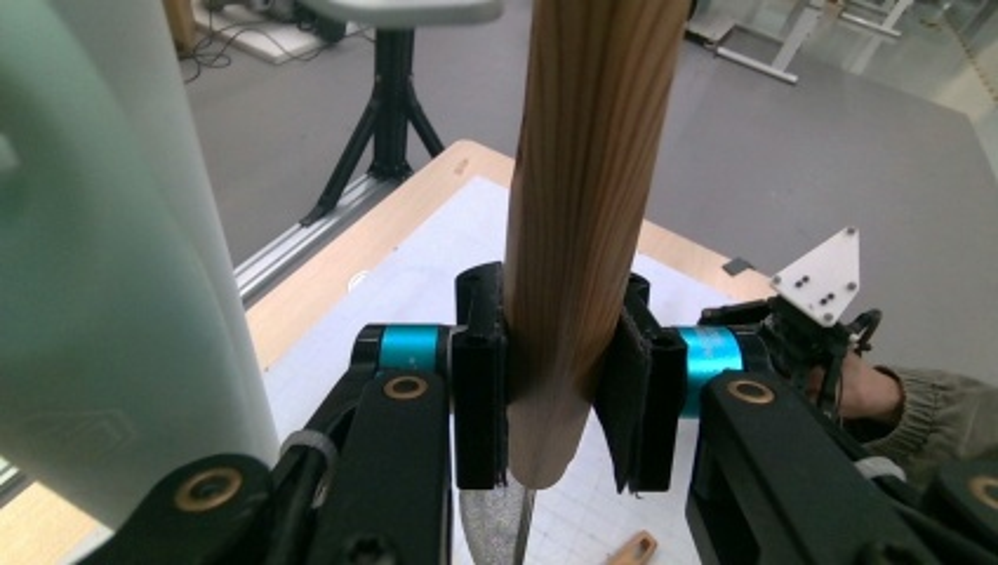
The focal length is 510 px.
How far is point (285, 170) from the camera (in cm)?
160.9
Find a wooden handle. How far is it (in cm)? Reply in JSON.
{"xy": [603, 41], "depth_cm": 5.7}
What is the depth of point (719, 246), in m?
1.768
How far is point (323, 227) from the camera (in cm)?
145.4
